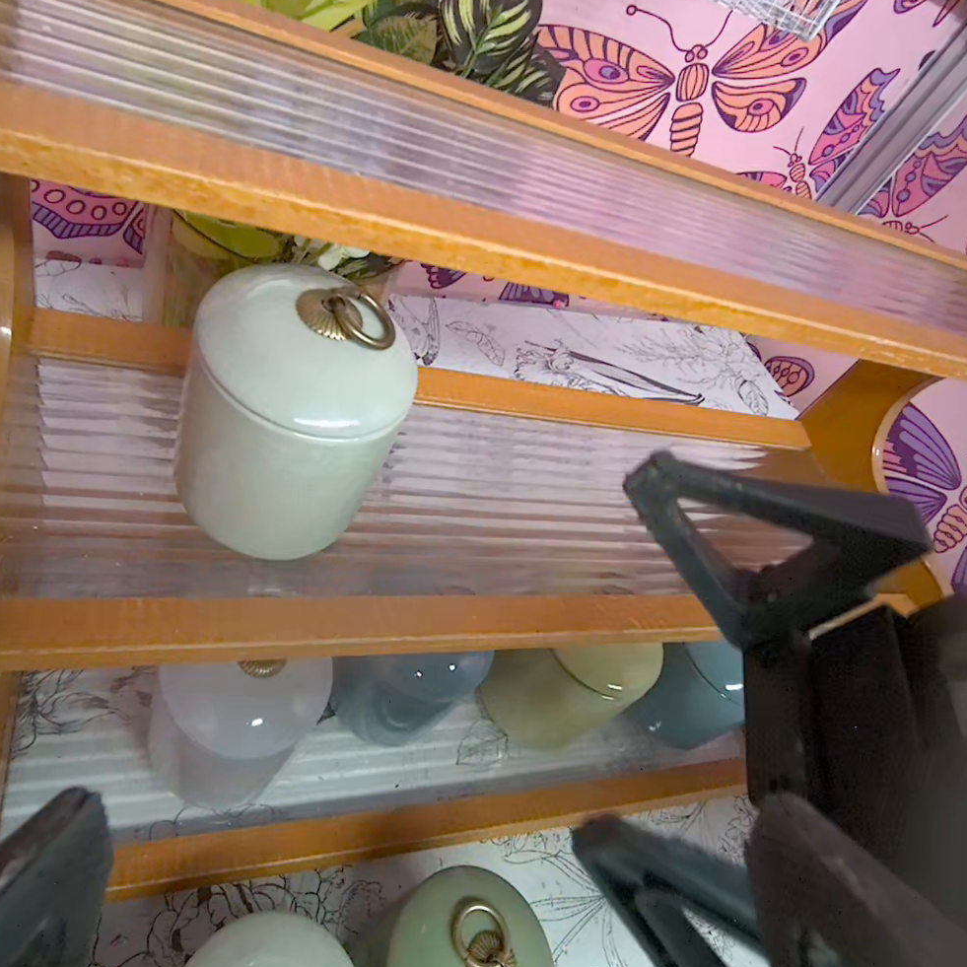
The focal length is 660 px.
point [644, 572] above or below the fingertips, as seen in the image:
Above
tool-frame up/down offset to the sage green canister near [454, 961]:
Down: 19.0 cm
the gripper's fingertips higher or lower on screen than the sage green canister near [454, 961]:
Higher
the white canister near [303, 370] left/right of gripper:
Left
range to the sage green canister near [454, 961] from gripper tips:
20.7 cm
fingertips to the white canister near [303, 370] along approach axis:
12.5 cm
